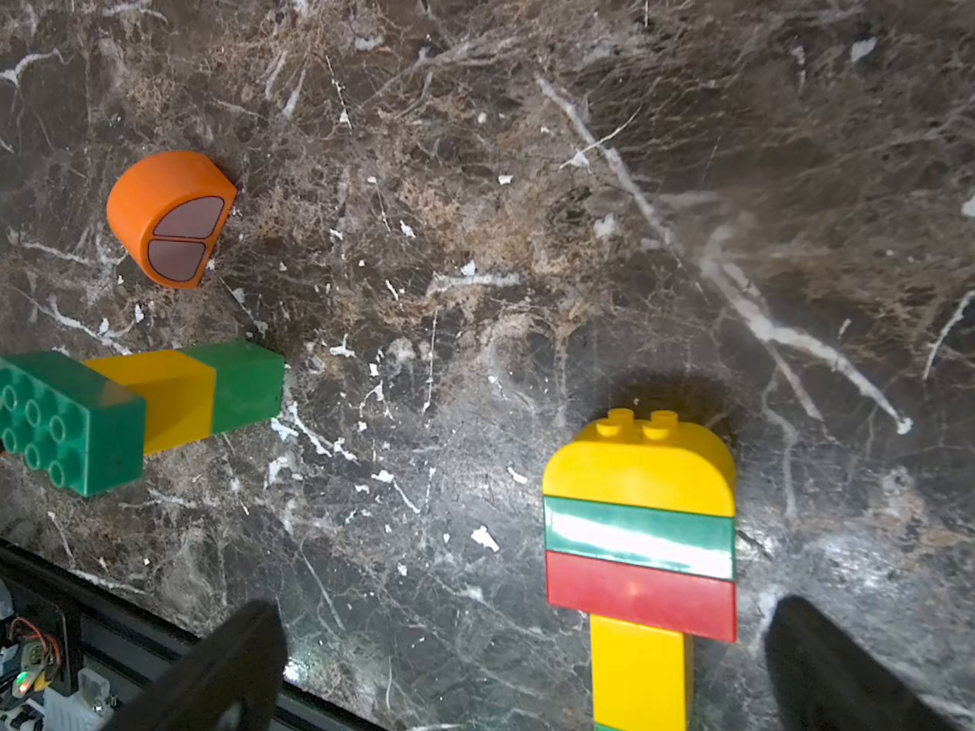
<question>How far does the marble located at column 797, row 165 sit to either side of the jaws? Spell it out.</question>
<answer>nine centimetres to the right</answer>
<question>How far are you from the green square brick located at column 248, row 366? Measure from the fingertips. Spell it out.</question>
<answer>twenty-one centimetres</answer>
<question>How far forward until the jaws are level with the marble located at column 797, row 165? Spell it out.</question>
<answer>eleven centimetres</answer>
